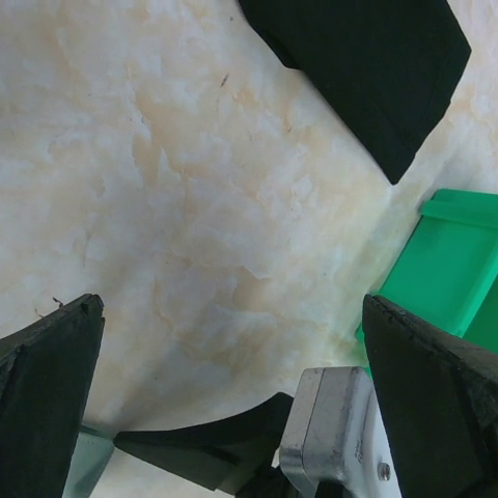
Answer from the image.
[request] Assuming the fingertips can cover 0.4 meters in a straight line, is the black cloth near (381, 51) close enough for them to reach? (yes/no)
[reply] Yes.
[request] Looking at the image, is the green bin near (478, 277) to the left or to the right of the gripper's fingertips?
[reply] Right.
[request] Starting from the green bin near (478, 277), which way in the image do you go to reach the black cloth near (381, 51): up or down?
[reply] Up.
